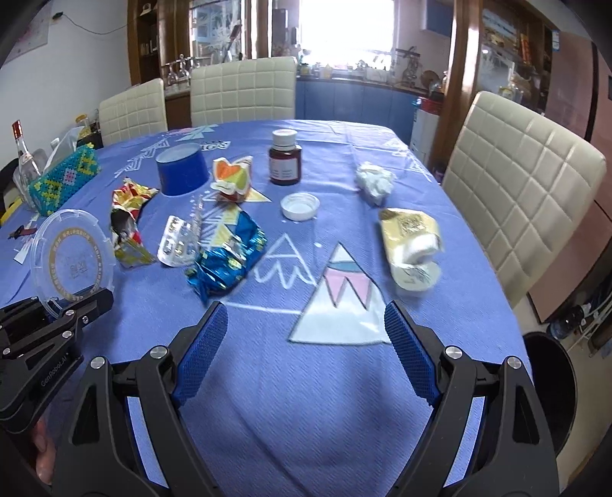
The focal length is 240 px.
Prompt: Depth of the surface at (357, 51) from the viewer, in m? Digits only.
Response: 2.396

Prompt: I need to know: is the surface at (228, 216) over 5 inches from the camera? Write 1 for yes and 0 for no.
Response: 1

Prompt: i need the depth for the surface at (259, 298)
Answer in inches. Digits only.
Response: 7.1

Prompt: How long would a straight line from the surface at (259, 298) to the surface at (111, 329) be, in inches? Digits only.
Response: 5.6

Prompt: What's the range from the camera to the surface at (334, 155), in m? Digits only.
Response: 0.385

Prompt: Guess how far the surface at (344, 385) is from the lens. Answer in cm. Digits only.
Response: 13.0

